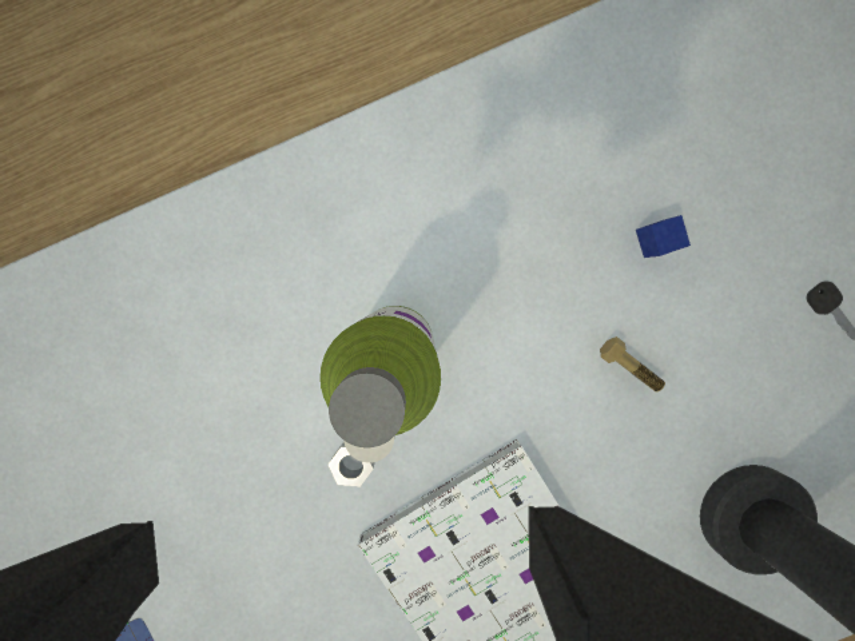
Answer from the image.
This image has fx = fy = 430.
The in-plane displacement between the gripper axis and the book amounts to 5.5 centimeters to the right and 17.7 centimeters down.
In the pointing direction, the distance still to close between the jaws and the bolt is 26.1 centimeters.
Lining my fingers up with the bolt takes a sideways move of 18.8 centimeters to the right.
